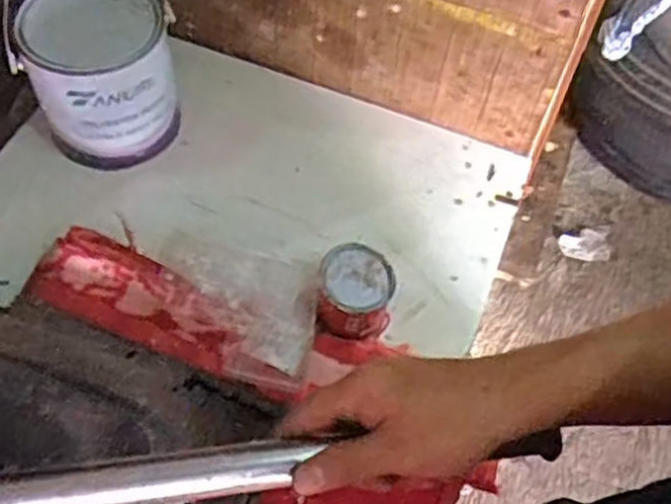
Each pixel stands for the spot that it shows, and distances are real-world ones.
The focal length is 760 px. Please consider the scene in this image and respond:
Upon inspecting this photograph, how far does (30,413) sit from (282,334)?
0.231 meters

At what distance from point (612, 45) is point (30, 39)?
1141 mm

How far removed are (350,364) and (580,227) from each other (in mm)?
1102

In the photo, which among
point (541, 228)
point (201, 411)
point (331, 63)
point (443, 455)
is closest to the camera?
point (443, 455)

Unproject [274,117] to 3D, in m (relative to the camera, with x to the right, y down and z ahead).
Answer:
(-0.073, -0.159, 0.895)

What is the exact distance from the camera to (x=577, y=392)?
0.388 m

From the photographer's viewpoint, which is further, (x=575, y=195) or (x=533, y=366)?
(x=575, y=195)

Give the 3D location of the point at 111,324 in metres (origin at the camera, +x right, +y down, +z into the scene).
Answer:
(-0.209, 0.067, 0.700)

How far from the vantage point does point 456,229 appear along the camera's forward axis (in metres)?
0.836

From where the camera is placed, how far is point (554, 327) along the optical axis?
1551 mm

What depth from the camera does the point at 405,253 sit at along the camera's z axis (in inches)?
32.10

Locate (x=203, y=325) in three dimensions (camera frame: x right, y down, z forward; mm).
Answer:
(-123, 68, 703)

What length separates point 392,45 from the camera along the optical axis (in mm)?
838

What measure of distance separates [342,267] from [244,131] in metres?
0.250

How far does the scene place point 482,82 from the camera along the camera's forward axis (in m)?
0.832

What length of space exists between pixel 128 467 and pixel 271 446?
0.250 feet

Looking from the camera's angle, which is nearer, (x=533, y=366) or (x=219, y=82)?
(x=533, y=366)

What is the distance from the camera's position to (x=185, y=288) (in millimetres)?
716

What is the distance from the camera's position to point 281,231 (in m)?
0.810

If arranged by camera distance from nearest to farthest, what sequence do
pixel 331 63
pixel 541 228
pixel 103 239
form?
1. pixel 103 239
2. pixel 331 63
3. pixel 541 228

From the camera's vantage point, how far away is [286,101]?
0.911m

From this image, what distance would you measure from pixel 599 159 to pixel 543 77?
0.990 meters

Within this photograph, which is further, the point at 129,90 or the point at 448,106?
the point at 448,106
